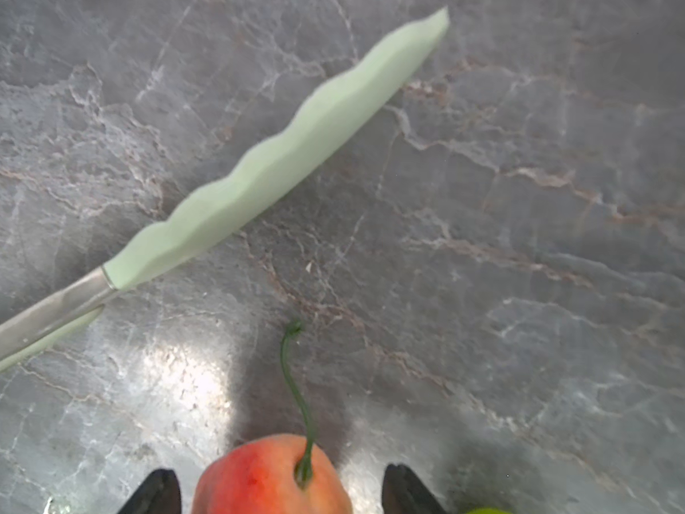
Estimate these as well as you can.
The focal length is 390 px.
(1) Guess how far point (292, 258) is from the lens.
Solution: 11.3 cm
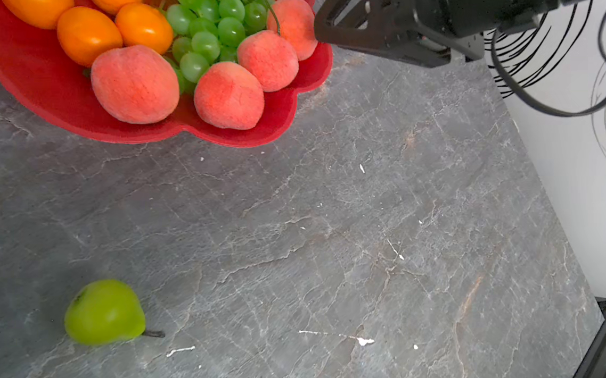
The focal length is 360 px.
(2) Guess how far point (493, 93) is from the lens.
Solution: 51.9 cm
